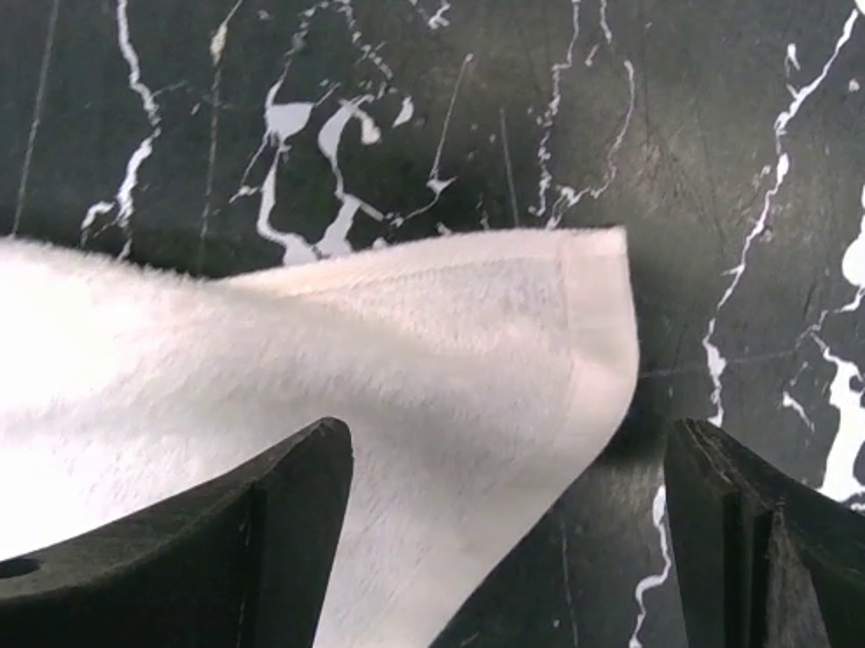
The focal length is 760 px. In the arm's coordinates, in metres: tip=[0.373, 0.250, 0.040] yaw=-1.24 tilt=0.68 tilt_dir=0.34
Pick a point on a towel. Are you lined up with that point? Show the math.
Towel: at (44, 383)
Spot straight below the gripper: (509, 407)
Error right in the picture ~ -0.099 m
Error up in the picture ~ 0.007 m
Picture right, in the arm's axes = (cos(yaw), sin(yaw)) = (cos(-1.24), sin(-1.24)) = (0.325, -0.946)
Picture up, in the arm's axes = (-sin(yaw), cos(yaw)) = (0.946, 0.325)
Move = error right * picture right + error up * picture up = -0.099 * (0.325, -0.946) + 0.007 * (0.946, 0.325) = (-0.026, 0.096) m
Goal = tip + move = (0.373, 0.250) + (-0.026, 0.096) = (0.347, 0.346) m
Length of the move = sqrt((-0.026)**2 + 0.096**2) = 0.099 m
Lined up (within 0.02 m)? 0.099 >= 0.02, so no
